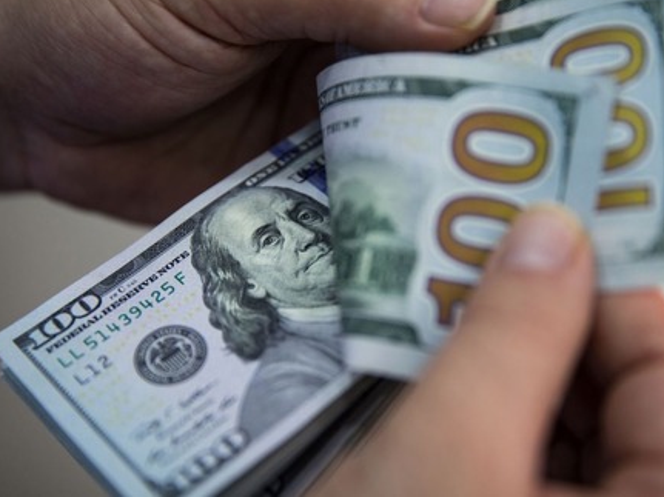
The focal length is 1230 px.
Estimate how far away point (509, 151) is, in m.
0.270
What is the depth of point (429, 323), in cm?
25.9
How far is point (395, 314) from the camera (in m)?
0.260
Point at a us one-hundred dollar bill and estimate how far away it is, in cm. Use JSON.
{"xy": [444, 183], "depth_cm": 26.8}
